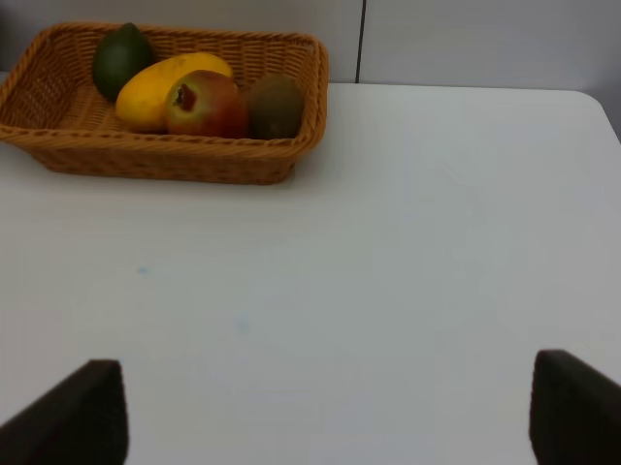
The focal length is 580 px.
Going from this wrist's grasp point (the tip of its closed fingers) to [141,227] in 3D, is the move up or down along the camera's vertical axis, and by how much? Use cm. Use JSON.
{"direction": "up", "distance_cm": 3.9}

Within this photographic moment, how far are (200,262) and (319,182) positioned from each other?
0.144 metres

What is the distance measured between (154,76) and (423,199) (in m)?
0.282

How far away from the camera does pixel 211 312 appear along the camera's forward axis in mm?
457

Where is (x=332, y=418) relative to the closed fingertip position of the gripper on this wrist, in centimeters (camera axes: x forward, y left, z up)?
(27.9, -1.1, -9.3)

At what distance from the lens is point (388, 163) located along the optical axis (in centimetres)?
58.6

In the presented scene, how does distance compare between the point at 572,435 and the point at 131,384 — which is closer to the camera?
the point at 572,435

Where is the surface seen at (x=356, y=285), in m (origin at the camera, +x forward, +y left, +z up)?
(0.478, -0.038, -0.040)

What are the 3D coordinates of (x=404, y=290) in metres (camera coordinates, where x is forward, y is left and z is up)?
(0.476, -0.077, -0.044)

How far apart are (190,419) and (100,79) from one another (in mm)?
365

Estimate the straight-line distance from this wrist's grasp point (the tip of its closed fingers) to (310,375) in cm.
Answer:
30.9

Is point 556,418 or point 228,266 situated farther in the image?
point 228,266

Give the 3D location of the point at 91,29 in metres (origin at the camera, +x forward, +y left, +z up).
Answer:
(0.624, 0.230, 0.219)

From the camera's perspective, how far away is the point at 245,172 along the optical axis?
0.537 metres

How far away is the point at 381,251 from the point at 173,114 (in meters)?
0.220

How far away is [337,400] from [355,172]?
0.244 meters

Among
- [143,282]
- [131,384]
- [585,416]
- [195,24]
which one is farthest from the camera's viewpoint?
[195,24]

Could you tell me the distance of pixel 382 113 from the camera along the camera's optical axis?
643mm

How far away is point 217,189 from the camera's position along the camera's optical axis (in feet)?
1.813

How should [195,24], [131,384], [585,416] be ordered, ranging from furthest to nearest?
1. [195,24]
2. [131,384]
3. [585,416]

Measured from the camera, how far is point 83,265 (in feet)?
1.592

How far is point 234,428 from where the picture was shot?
1.286ft

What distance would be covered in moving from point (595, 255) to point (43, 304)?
0.456 metres

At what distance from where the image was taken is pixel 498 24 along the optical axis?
620 mm

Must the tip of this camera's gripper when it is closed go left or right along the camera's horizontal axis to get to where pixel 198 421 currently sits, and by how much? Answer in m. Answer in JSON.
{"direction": "left", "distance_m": 0.079}

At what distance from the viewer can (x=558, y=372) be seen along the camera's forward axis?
11.4cm
